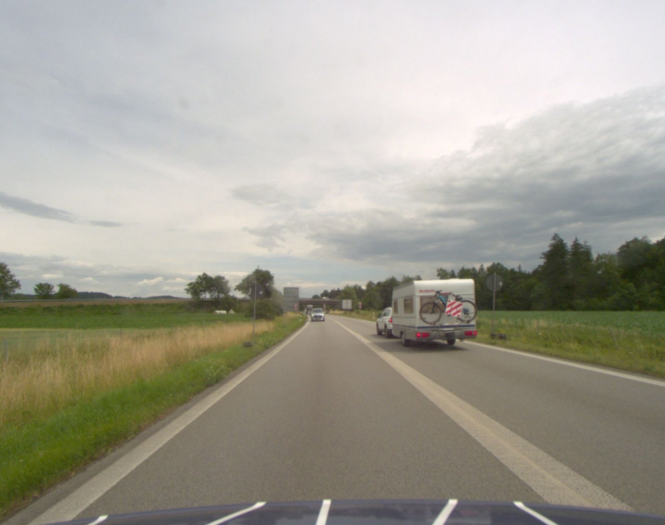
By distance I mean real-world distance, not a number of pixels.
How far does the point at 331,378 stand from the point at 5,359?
12.1 metres

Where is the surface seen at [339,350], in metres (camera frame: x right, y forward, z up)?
(0.29, 14.82, -3.60)

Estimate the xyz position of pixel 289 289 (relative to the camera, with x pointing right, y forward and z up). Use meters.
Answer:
(-8.37, 73.60, -5.48)

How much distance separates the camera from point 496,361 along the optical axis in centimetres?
1077

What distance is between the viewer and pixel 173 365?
43.0 ft

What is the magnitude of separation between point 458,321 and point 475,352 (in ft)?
8.74

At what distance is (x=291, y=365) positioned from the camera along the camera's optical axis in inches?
439

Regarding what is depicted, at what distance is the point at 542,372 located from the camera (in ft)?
29.2

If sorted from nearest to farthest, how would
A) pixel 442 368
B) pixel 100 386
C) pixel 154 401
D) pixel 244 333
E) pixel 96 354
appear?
pixel 154 401
pixel 100 386
pixel 442 368
pixel 96 354
pixel 244 333

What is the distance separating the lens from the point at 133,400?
21.4ft

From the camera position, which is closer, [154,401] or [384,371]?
[154,401]

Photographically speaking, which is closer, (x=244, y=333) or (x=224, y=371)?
(x=224, y=371)

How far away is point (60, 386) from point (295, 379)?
479 cm

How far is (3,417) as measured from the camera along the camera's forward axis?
19.0 ft

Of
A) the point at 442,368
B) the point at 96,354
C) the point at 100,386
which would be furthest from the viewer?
the point at 96,354

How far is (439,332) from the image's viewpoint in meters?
10.5

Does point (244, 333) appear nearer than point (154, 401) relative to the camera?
No

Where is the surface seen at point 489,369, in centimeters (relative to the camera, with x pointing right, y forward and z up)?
(408, 942, -278)

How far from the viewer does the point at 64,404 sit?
6.76 m

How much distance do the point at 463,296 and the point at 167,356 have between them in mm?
10631

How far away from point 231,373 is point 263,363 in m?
2.19

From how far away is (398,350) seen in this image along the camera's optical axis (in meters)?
14.2

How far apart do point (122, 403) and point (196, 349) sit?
12.5m
